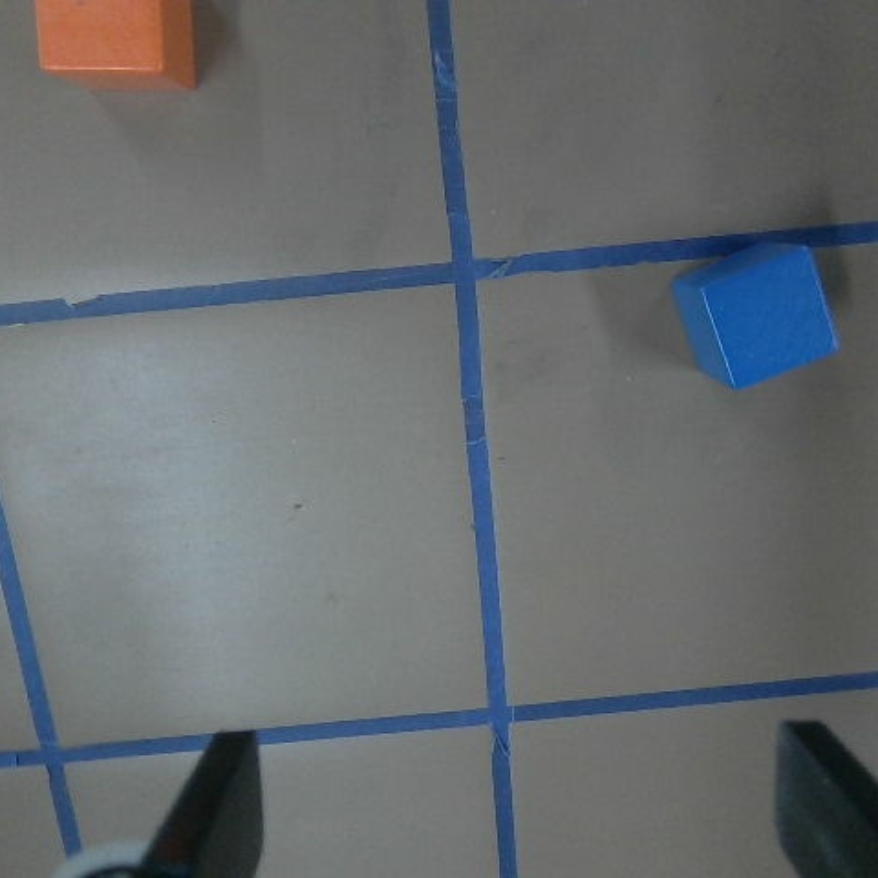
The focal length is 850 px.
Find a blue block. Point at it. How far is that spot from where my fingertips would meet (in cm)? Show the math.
Where the fingertips would meet: at (512, 745), depth ≈ 16.0 cm
Blue block: at (758, 319), depth ≈ 36.5 cm
Ahead = object depth − fingertip depth = 36.5 − 16.0 = 20.5 cm
Right of the fingertips ≈ 12.0 cm
Down from the fingertips ≈ -10.9 cm
Straight-line distance = √(ahead² + right² + down²) = √(20.5² + 12.0² + (-10.9)²) = 26.1 cm
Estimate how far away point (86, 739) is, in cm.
46.7
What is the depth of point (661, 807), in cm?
48.5
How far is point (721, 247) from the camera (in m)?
0.409
